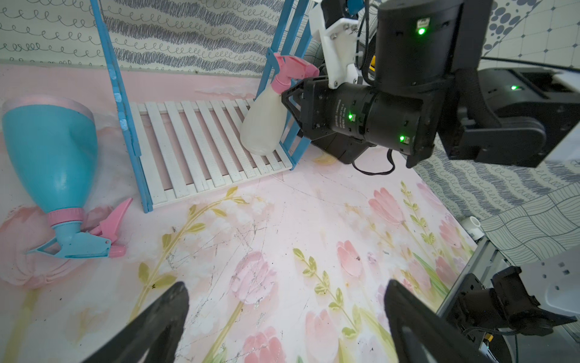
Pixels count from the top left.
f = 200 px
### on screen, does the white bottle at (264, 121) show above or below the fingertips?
above

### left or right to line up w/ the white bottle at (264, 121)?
left

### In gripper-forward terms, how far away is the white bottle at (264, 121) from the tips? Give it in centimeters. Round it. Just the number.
31

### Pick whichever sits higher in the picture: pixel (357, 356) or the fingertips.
the fingertips

